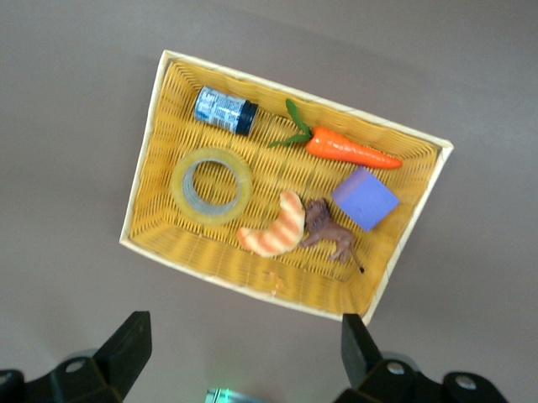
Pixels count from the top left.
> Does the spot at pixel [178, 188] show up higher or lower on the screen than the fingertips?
Higher.
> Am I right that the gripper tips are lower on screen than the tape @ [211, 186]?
Yes.
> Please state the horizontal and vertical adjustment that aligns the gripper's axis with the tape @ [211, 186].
Left by 7.9 centimeters / up by 4.4 centimeters.
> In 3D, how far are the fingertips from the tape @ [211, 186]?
36.2 centimeters.
